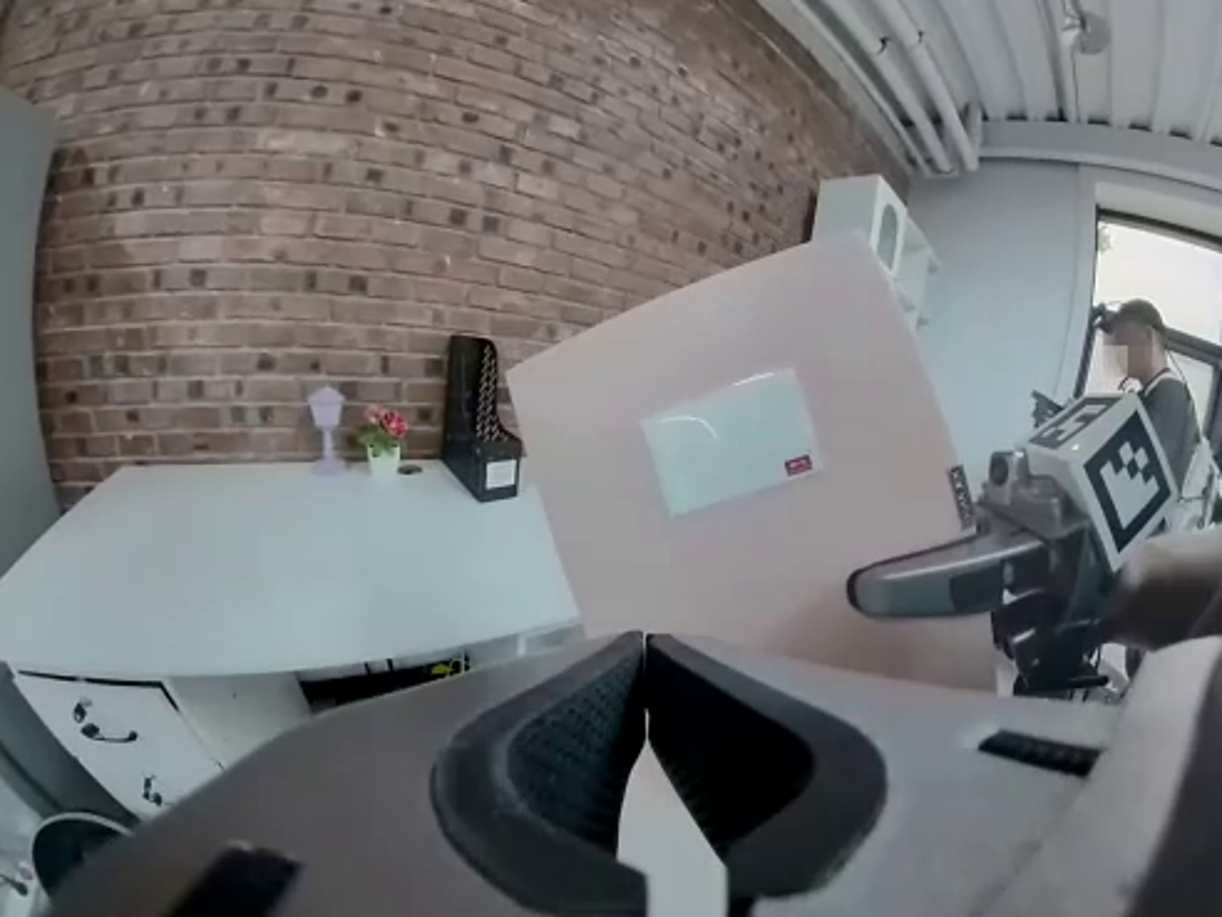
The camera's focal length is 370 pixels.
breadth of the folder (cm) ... 5.6
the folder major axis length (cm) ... 8.6
